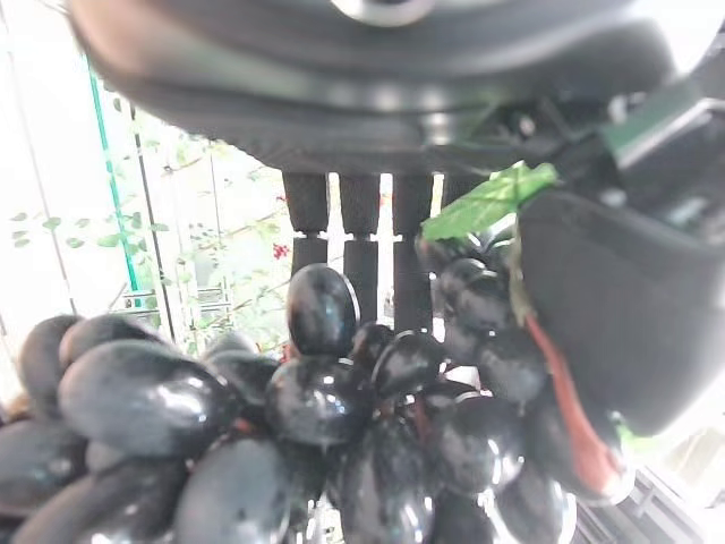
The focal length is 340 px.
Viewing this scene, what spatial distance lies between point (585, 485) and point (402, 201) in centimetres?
9.6

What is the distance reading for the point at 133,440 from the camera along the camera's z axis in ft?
0.207

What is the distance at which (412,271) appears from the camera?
13.1cm

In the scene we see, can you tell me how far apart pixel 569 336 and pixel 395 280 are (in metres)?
0.073

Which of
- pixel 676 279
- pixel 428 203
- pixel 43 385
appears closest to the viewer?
pixel 676 279

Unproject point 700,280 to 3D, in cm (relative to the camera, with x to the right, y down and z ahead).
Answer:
(4.7, -0.1, 5.0)

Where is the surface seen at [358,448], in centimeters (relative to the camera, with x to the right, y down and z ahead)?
(-0.4, 3.6, 7.6)

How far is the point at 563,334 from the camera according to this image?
7.1cm

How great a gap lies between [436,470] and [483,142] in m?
0.068

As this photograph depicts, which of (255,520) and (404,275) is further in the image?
(404,275)

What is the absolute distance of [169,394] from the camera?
0.213ft

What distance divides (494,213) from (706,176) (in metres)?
0.036

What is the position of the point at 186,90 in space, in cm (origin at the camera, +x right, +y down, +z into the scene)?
(-2.9, -3.0, 5.3)

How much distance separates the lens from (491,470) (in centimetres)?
7.2

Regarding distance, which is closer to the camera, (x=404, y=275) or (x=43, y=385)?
(x=43, y=385)

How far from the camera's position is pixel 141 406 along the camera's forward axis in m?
0.063

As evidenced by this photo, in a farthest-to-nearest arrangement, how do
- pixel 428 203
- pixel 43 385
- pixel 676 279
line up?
pixel 428 203, pixel 43 385, pixel 676 279

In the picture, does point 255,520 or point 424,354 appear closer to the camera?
point 255,520

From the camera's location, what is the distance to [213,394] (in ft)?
0.227

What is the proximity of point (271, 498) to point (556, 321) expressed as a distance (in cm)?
6.7

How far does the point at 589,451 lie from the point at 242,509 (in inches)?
2.65

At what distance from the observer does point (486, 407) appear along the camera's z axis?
0.077 meters

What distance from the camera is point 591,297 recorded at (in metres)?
0.064
